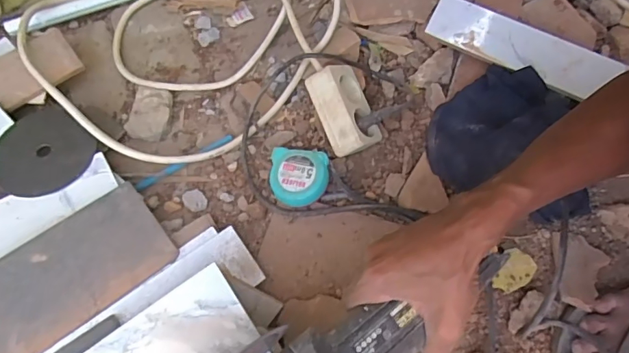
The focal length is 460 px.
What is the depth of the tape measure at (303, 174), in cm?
53.9
